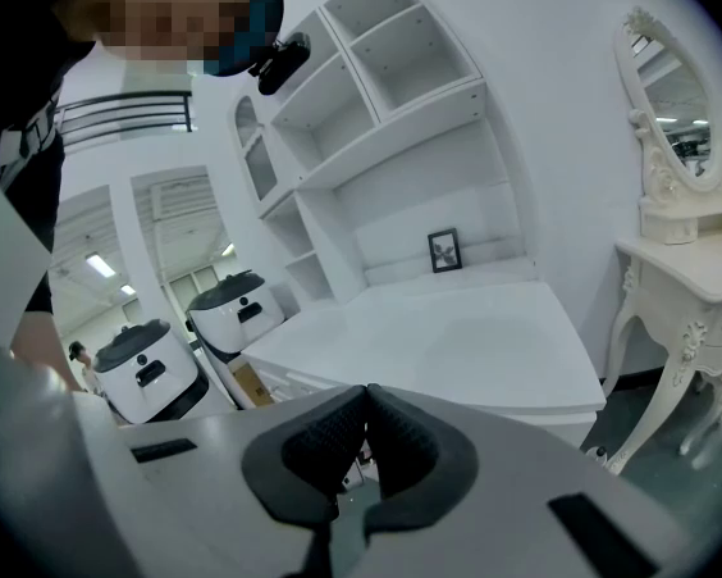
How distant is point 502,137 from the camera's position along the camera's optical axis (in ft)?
1.293

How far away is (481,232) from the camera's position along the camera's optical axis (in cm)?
63.7

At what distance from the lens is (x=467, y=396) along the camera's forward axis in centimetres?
23.2

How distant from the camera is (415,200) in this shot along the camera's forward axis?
2.384 ft

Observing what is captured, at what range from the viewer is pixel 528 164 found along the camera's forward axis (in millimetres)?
317

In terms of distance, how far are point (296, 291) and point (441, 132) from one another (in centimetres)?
96.4

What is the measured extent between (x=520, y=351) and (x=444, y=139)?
2.379ft

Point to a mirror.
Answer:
[671,100]

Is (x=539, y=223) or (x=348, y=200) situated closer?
(x=539, y=223)

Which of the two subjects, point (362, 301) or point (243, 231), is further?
point (243, 231)

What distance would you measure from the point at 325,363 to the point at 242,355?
540mm

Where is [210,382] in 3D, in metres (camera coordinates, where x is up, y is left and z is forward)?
(-0.607, 0.980, 1.012)

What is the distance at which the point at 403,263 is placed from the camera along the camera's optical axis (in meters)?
0.843

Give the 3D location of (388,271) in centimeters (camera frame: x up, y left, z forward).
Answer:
(8.4, -12.9, 89.8)

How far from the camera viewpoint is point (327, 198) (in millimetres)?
840

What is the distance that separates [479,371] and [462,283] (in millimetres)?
375

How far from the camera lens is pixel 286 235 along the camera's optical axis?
0.973 m

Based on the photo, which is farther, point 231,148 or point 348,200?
point 231,148
